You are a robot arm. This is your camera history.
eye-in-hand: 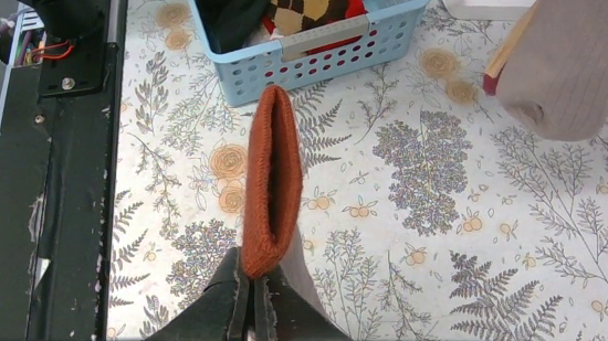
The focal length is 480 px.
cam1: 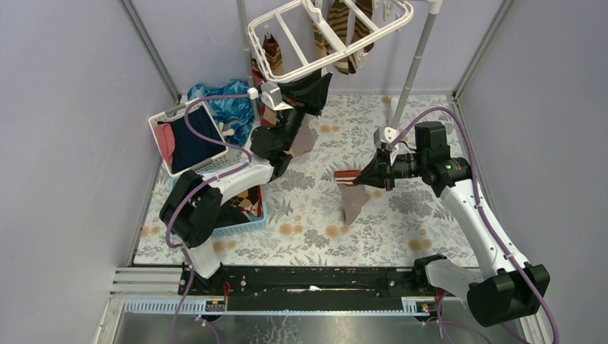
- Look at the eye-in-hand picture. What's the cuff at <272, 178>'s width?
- roughly 1.5 cm
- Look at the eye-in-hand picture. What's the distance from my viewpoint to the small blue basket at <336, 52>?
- roughly 45.3 cm
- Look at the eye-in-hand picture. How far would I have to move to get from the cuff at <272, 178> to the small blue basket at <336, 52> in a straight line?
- roughly 35.7 cm
